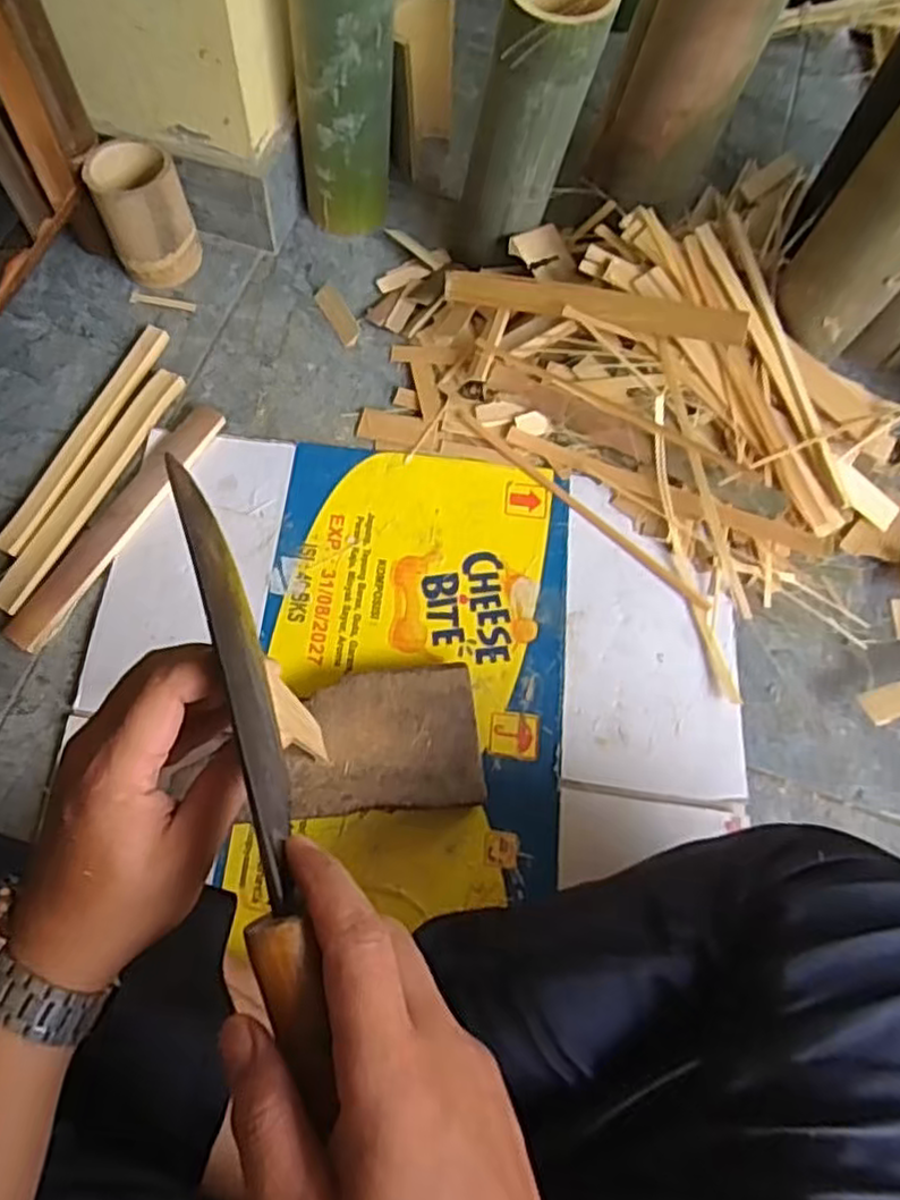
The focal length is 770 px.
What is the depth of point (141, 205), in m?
0.746
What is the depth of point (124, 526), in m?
0.701
